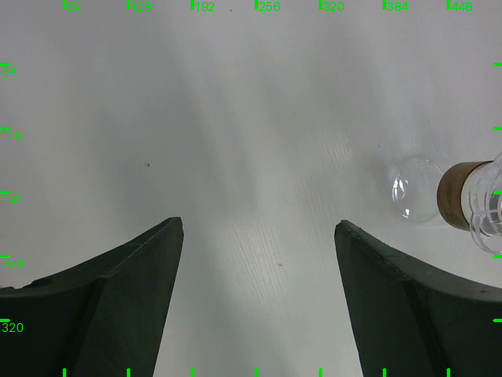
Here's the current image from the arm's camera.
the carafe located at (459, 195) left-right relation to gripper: right
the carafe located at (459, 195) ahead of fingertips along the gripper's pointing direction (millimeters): 94
